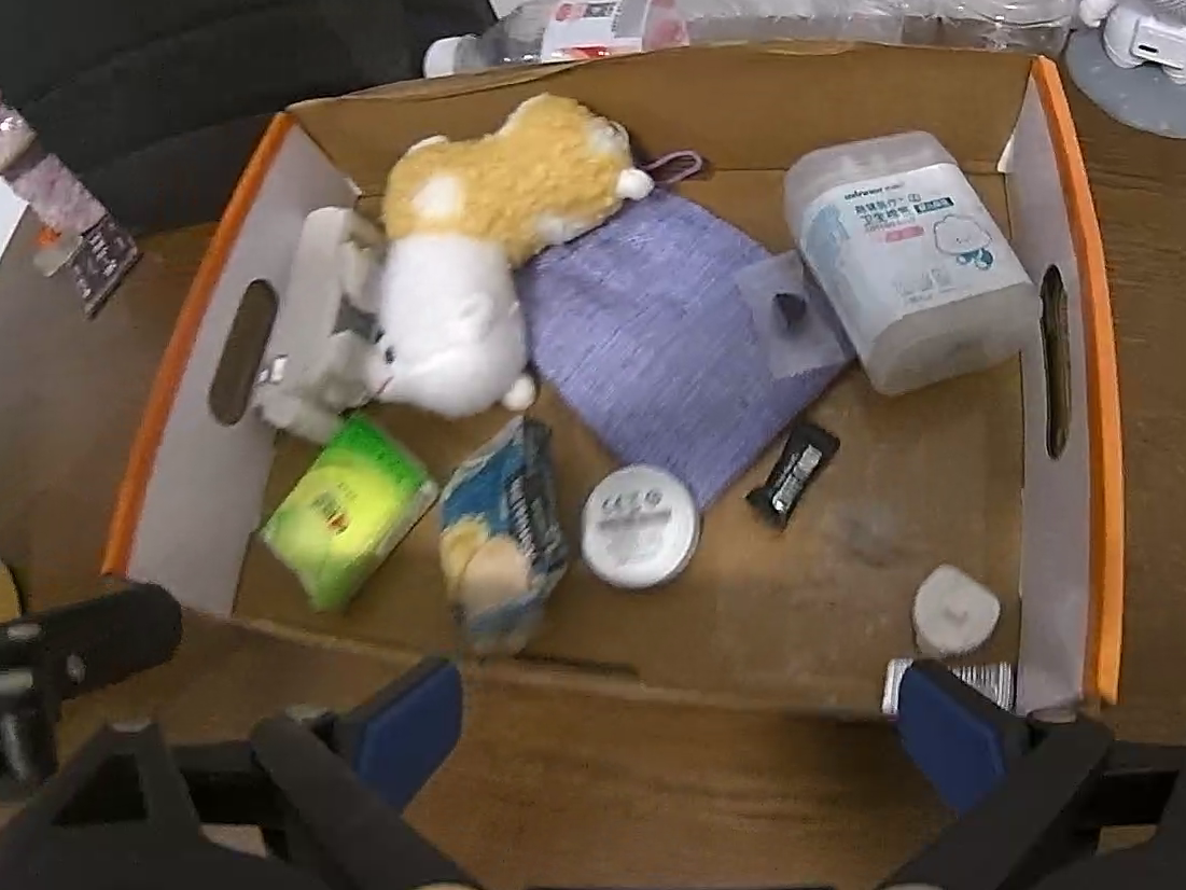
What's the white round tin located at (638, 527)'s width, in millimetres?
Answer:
40 millimetres
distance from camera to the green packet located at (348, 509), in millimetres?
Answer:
279 millimetres
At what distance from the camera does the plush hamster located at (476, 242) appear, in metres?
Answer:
0.278 metres
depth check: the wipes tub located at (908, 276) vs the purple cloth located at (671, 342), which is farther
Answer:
the purple cloth
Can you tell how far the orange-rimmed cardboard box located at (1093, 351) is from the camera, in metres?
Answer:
0.195 metres
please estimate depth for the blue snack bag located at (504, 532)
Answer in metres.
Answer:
0.254 metres
